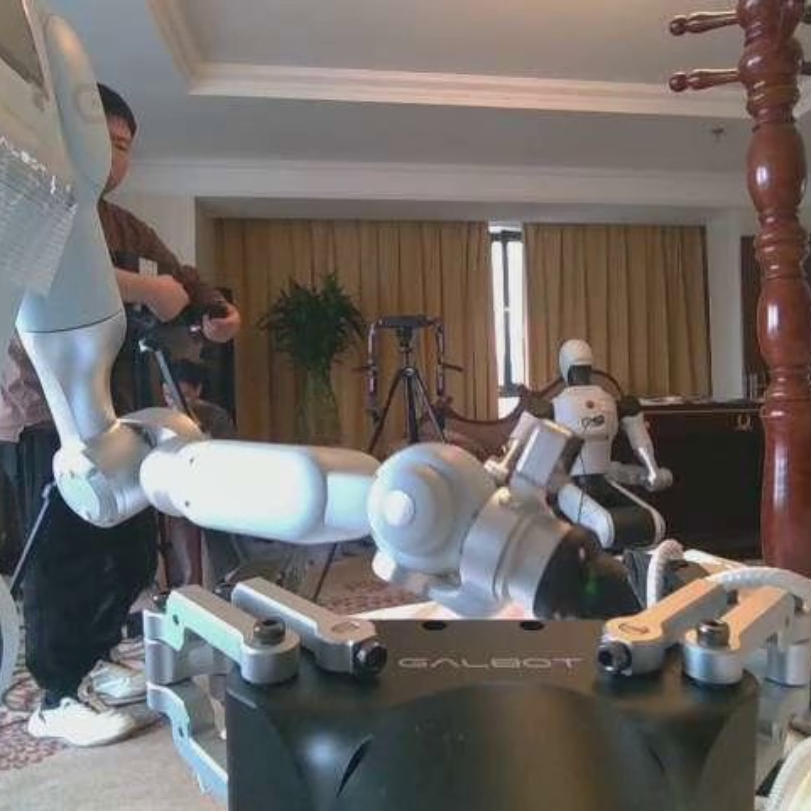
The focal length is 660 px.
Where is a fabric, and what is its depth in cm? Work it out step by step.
Location: (620, 288)
Edge pixels: (529, 310), (707, 310)
Size in pixels = 707 − 529 = 178 px
Real size ≈ 151.8 cm
Depth = focal length × real size / size in pixels = 660 × 151.8 / 178 = 562.9 cm
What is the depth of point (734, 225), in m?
5.045
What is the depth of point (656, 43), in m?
3.336
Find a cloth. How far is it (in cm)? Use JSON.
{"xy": [88, 573], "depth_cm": 172.2}
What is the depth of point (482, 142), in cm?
424.7
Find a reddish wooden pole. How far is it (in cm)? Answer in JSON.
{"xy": [798, 502], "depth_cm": 94.4}
